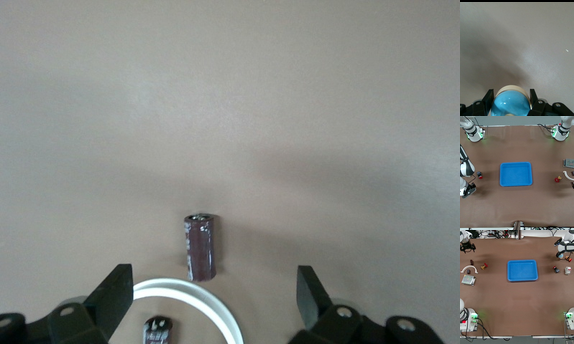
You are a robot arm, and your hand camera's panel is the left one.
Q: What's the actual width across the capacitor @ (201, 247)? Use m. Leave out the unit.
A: 0.03
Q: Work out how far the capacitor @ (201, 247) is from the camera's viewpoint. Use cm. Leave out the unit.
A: 27
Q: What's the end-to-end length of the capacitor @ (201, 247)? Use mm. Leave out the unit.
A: 66
